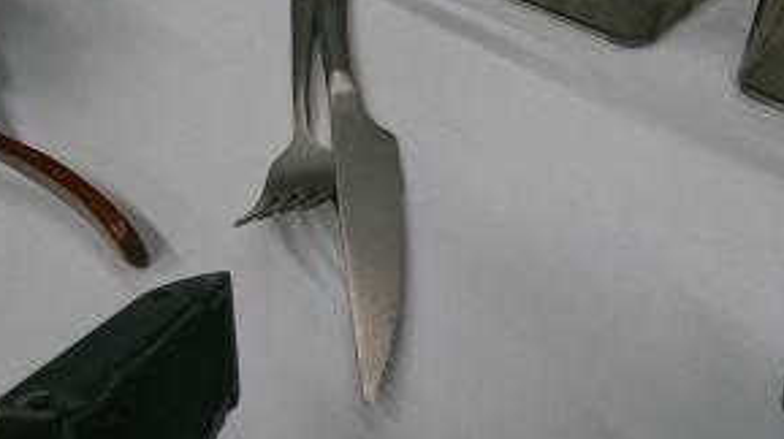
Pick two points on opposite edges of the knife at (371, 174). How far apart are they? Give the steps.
Actual size ≈ 1.9 cm
Opposite edges: (338, 178), (400, 171)
Size in pixels = √((400 − 338)² + (178 − 171)²) = 62 px
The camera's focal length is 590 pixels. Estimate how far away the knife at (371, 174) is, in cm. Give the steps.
Distance = focal length × actual size / size in pixels = 590 × 1.9 / 62 = 18.1 cm
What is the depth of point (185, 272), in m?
0.168
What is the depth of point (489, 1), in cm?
24.4
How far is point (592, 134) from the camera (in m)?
0.187
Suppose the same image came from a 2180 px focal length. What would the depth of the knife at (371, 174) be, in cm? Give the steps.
Distance = focal length × actual size / size in pixels = 2180 × 1.9 / 62 = 66.8 cm
